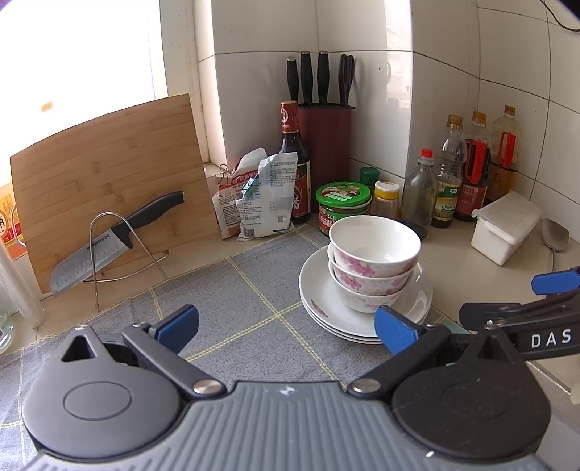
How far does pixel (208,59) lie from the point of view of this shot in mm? Somewhere near 429 mm.
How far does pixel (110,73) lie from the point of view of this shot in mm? Somewhere near 436 mm.
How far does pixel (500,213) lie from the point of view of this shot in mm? Somewhere near 418 mm.
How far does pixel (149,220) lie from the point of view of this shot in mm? Somewhere near 382 mm.
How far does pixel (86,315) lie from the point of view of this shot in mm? Somewhere near 355 mm.
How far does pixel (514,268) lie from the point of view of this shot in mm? Somewhere near 394 mm.
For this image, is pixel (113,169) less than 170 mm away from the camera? no
